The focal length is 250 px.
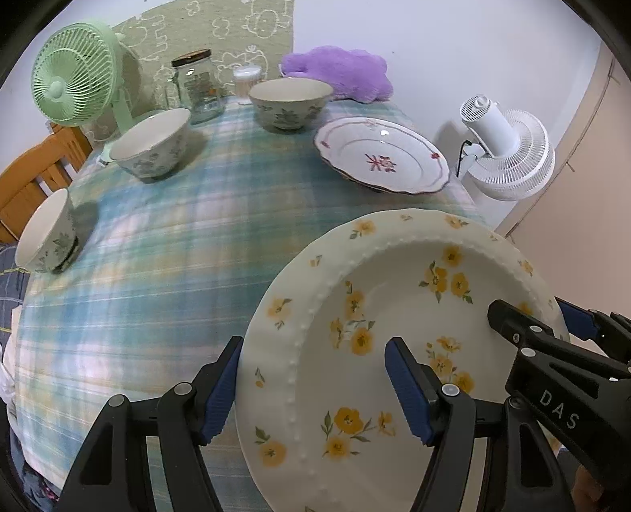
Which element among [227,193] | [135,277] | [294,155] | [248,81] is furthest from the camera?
[248,81]

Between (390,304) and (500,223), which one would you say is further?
(500,223)

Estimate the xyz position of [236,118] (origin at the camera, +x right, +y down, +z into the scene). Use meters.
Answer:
(-0.139, -0.249, 0.377)

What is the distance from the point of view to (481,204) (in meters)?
0.936

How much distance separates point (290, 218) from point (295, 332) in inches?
6.54

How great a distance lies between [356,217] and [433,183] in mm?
104

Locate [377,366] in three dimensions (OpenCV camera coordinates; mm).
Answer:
(34, 59, 120)

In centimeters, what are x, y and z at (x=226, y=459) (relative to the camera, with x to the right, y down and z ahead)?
(-6.8, 15.0, 12.8)

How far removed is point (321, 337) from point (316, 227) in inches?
5.96

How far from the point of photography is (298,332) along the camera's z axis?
0.328 feet

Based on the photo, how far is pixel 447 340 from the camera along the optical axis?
131 mm

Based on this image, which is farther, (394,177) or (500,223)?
(500,223)

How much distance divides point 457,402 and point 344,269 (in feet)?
0.252

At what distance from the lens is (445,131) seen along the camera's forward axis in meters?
0.611

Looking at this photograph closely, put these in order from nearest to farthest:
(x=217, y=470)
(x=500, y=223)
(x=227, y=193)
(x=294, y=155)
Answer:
1. (x=217, y=470)
2. (x=227, y=193)
3. (x=294, y=155)
4. (x=500, y=223)

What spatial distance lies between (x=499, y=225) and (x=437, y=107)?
816 millimetres

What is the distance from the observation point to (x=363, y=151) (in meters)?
0.315

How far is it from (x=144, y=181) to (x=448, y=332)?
0.400m

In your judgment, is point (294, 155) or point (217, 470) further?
point (294, 155)

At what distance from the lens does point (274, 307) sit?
0.106m

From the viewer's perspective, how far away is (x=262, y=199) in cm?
26.4

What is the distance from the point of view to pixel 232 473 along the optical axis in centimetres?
12.2

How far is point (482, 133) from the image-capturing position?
420 mm
